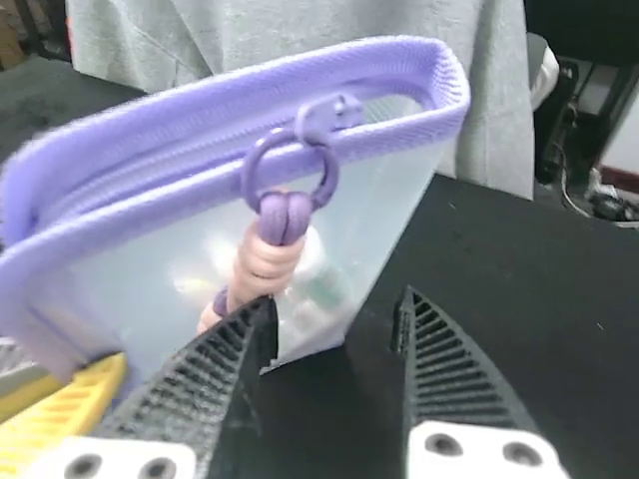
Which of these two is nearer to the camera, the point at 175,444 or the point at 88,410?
the point at 175,444

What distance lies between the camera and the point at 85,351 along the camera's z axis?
136mm

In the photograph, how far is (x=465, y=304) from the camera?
0.318 metres

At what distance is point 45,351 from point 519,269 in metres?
0.312

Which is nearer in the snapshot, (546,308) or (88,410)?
(88,410)

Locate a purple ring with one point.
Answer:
(291, 170)

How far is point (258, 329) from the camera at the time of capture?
0.112m

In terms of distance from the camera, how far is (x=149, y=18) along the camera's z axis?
1.711 ft

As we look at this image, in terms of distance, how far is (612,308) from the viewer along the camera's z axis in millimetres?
312

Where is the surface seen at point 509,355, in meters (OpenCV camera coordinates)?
(0.124, 0.078, 0.288)

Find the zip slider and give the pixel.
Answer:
(334, 111)

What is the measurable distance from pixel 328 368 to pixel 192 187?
200 millimetres

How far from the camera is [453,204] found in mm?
396

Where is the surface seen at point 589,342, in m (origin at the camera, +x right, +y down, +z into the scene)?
(0.178, 0.071, 0.294)

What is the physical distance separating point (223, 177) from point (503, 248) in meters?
0.297

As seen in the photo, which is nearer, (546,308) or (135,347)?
(135,347)

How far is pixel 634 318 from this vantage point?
30.5 centimetres

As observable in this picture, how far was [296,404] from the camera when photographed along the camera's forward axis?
10.56 inches

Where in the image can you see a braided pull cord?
(268,254)

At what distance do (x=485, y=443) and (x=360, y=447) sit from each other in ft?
0.615
